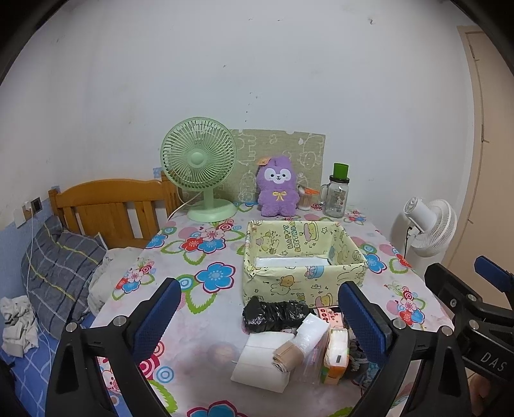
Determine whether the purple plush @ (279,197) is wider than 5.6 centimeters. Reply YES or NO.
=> YES.
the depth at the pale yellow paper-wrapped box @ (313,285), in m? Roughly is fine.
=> In this image, the depth of the pale yellow paper-wrapped box @ (313,285) is roughly 0.28 meters.
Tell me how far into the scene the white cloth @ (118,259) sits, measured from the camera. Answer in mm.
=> The estimated depth of the white cloth @ (118,259) from the camera is 542 millimeters.
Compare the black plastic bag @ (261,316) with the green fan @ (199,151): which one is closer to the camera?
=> When the black plastic bag @ (261,316) and the green fan @ (199,151) are compared by distance to the camera, the closer is the black plastic bag.
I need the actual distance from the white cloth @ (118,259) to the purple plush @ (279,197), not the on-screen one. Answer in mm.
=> The purple plush @ (279,197) lies at a distance from the white cloth @ (118,259) of about 590 millimeters.
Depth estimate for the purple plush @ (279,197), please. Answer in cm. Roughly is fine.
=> The camera sees the purple plush @ (279,197) at a depth of 64 centimeters.
